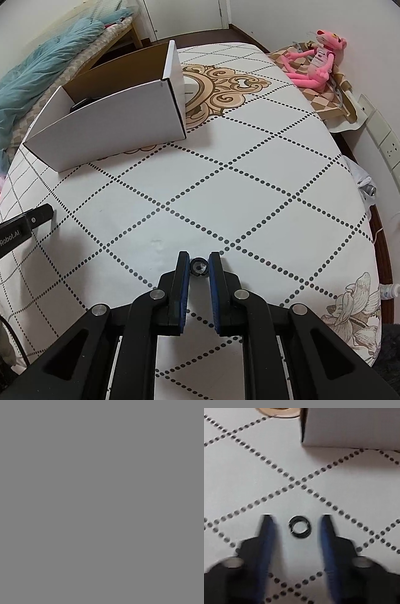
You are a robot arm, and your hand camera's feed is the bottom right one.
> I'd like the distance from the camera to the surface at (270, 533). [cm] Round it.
That's 11 centimetres.
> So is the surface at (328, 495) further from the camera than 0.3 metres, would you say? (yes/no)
no
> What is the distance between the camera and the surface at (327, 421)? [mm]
118 millimetres, roughly.
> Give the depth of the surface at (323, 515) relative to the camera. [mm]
It's 128 millimetres away.
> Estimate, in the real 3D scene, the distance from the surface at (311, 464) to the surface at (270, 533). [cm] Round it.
About 6 centimetres apart.
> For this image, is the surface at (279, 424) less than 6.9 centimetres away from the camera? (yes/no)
no
